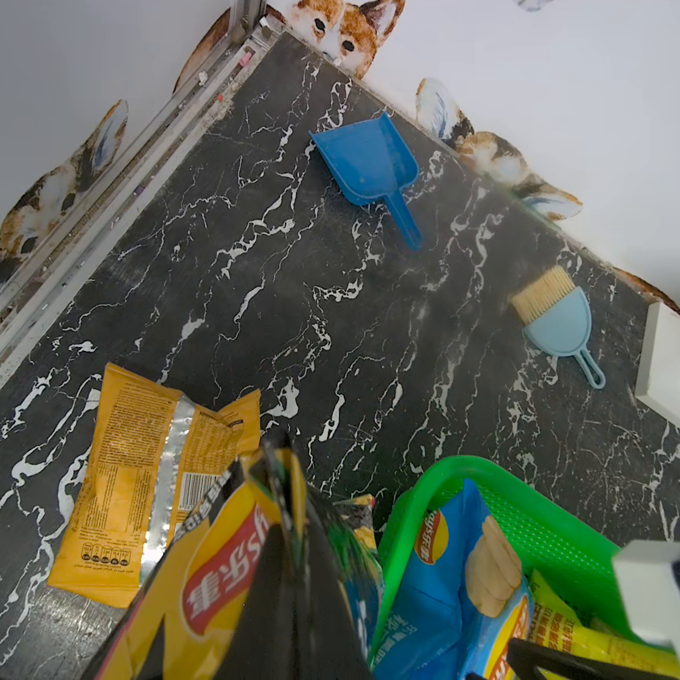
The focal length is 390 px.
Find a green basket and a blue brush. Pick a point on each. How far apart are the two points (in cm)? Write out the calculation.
Green basket: at (557, 546), depth ≈ 37.1 cm
Blue brush: at (553, 308), depth ≈ 52.6 cm
Offset across the image ≈ 24.2 cm
Depth offset = 52.6 - 37.1 = 15.5 cm
Straight-line distance = sqrt(offset across the image^2 + depth offset^2) = sqrt(24.2^2 + 15.5^2) = 28.7 cm
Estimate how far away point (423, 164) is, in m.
0.54
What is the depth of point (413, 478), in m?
0.42
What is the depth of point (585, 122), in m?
0.47
